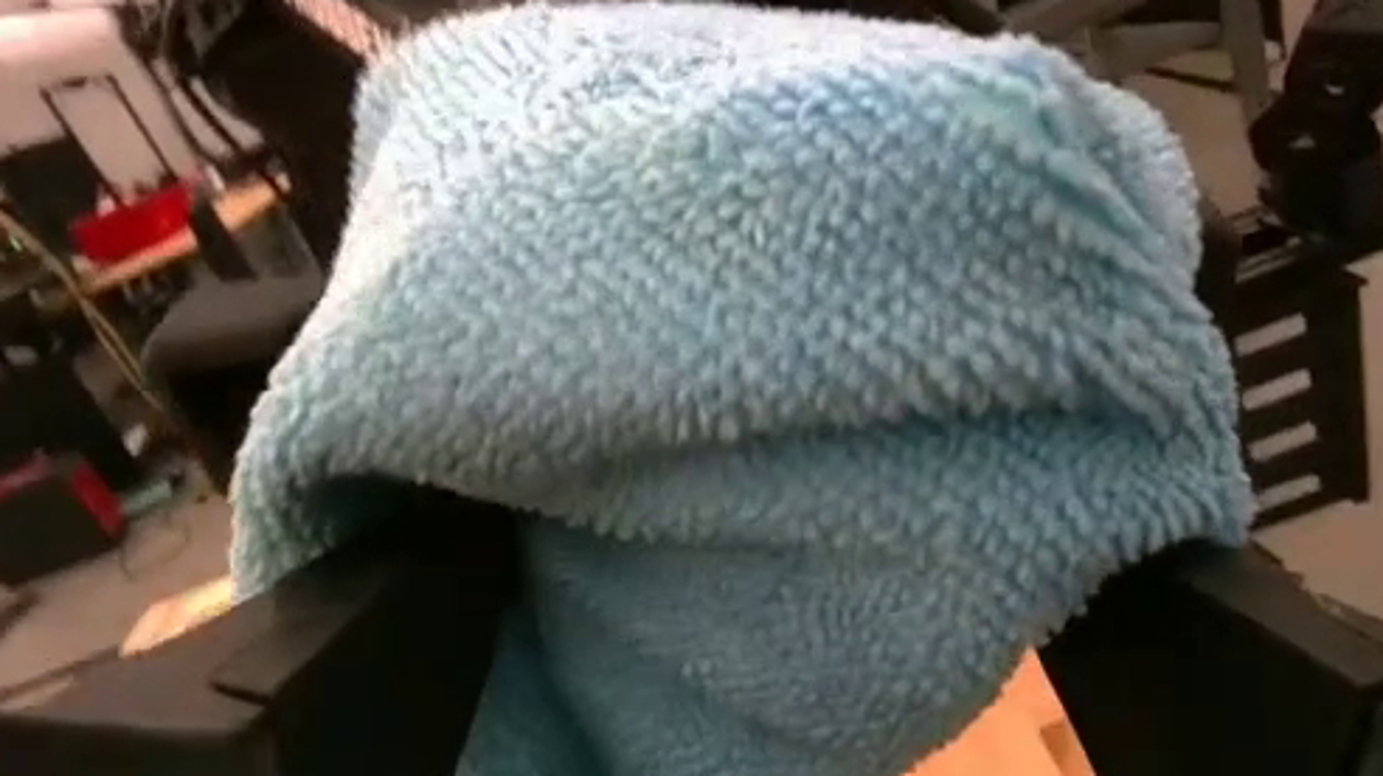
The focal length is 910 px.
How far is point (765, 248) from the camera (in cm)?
6.8
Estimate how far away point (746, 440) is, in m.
0.071
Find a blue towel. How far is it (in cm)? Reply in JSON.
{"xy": [757, 313], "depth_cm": 6.7}
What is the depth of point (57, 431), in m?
3.786
